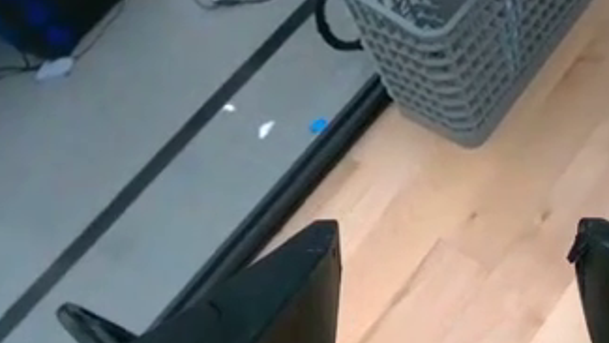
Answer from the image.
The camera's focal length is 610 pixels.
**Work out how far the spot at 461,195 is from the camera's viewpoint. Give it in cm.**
43.6 cm

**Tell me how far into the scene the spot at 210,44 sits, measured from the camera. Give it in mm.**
2040 mm

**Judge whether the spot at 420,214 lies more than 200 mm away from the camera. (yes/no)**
yes

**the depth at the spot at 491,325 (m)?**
0.380 m

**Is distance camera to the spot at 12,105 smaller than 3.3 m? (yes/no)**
yes

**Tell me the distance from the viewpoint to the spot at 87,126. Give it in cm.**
207.6 cm

